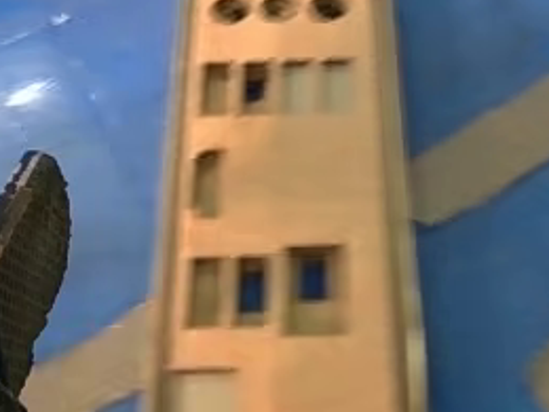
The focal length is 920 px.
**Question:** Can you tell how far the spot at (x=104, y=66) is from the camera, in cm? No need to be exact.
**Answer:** 20

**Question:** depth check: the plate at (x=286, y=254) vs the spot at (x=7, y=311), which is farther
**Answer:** plate at (x=286, y=254)

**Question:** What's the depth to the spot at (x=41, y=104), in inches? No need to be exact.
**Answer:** 8

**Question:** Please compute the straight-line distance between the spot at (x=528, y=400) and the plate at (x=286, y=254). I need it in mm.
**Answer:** 50

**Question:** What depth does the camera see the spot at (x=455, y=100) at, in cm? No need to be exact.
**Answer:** 19

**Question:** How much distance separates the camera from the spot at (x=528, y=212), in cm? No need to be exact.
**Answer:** 18

